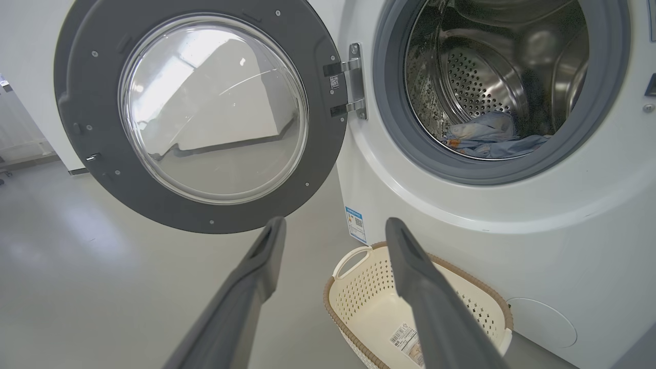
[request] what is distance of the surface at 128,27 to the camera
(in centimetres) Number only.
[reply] 32.3
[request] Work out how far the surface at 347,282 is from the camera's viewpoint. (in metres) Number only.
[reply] 0.505
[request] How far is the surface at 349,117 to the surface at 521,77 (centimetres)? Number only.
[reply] 40.9
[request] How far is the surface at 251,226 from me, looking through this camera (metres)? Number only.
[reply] 0.516
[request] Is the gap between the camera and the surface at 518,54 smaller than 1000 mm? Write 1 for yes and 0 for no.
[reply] 1
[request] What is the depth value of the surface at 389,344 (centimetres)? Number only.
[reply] 48.6
